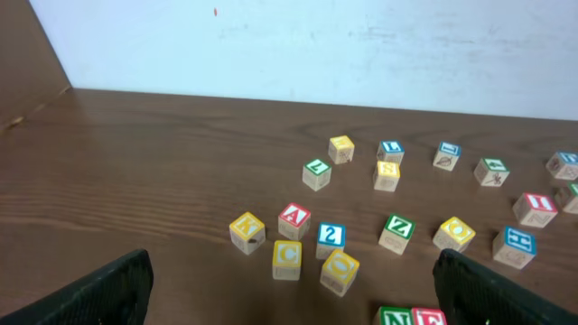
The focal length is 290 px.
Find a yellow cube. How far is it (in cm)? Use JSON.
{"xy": [341, 147], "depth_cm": 45.1}
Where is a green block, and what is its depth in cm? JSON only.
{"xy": [400, 225], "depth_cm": 34.2}
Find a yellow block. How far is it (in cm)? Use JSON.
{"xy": [454, 226], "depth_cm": 34.3}
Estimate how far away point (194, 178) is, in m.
0.437
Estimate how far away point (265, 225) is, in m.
0.375
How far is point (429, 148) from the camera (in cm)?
50.5
